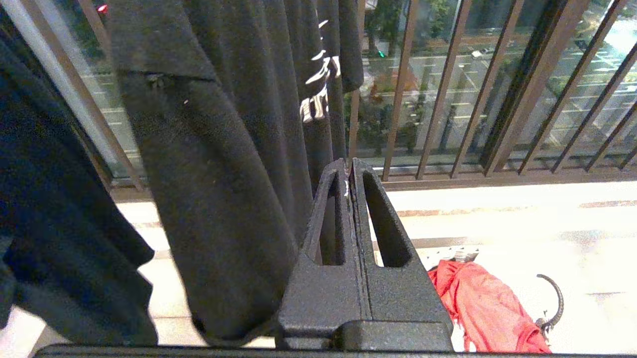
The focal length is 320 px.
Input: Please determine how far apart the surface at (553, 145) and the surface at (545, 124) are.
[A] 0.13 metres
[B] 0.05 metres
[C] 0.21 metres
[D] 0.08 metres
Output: A
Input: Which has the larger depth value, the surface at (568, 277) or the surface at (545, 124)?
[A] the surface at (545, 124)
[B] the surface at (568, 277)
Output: B
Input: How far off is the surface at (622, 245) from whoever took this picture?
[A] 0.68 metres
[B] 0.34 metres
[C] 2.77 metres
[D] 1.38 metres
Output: D
